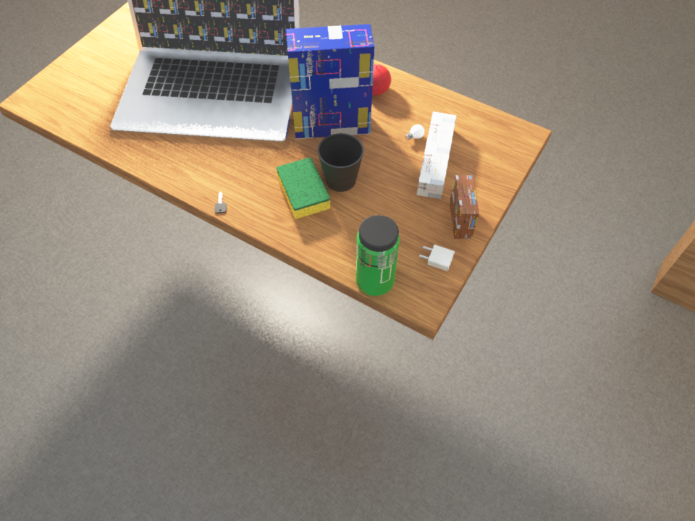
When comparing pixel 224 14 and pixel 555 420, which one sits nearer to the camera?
pixel 224 14

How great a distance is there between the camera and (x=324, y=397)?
6.372ft

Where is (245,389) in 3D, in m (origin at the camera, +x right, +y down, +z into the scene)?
(-0.312, 0.394, 1.955)

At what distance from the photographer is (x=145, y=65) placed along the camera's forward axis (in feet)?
4.403

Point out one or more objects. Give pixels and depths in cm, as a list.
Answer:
- jar [376, 255]: 95.2 cm
- key [220, 205]: 115.6 cm

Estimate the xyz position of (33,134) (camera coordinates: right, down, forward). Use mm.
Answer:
(-1230, -492, 2516)

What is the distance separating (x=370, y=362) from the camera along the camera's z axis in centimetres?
200.5

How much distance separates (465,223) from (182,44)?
0.722 meters

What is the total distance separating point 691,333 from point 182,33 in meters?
1.769

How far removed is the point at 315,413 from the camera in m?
1.915

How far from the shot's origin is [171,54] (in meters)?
1.361

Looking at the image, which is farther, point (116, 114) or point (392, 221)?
point (116, 114)

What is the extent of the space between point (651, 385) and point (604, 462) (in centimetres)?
30.6

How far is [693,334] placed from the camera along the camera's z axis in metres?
2.062

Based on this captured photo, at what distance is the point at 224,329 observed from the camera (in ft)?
6.770

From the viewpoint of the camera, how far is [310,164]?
1.173 metres

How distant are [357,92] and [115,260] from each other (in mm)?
1355

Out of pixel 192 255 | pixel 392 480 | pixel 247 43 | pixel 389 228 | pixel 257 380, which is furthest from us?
pixel 192 255
